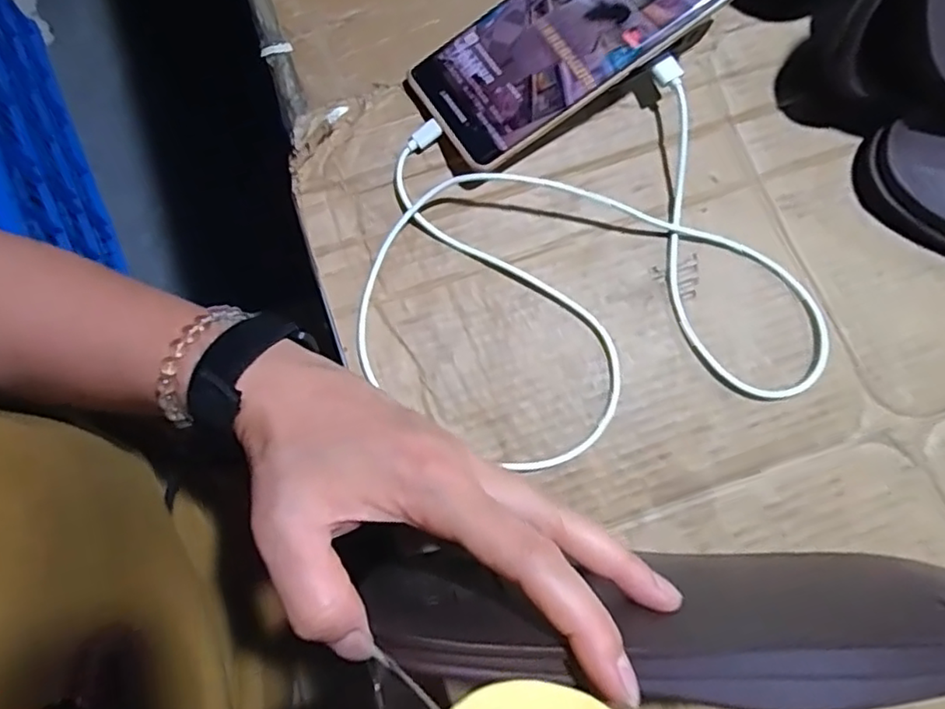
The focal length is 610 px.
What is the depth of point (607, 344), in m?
0.31
